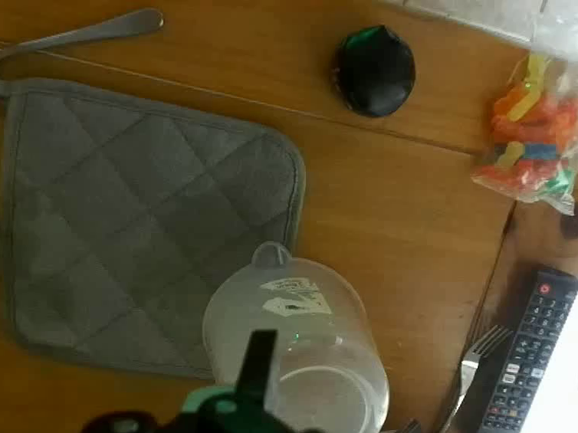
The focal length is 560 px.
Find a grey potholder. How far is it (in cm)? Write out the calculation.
Pixel: (139, 214)
Endpoints: (89, 362), (131, 97)
Size in the image = √((131 - 89)² + (362 - 97)²) = 268 px
True size ≈ 20.8 cm
Distance from the camera = focal length · true size / size in the image = 560 · 20.8 / 268 = 43.5 cm
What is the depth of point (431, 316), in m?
0.480
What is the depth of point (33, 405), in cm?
46.1
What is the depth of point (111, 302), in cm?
43.3
